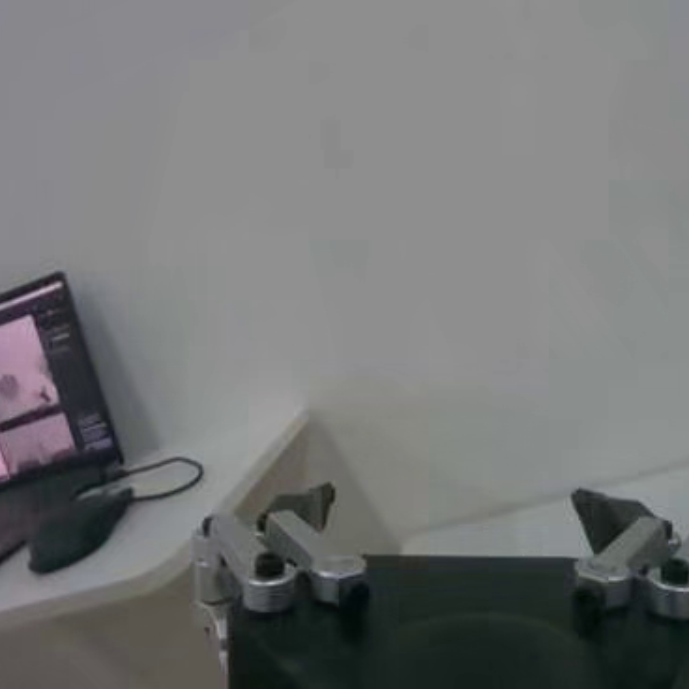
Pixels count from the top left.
From the image, estimate how long the mouse located at (73, 532) really is. [millimeters] Tell me briefly. close to 102 mm
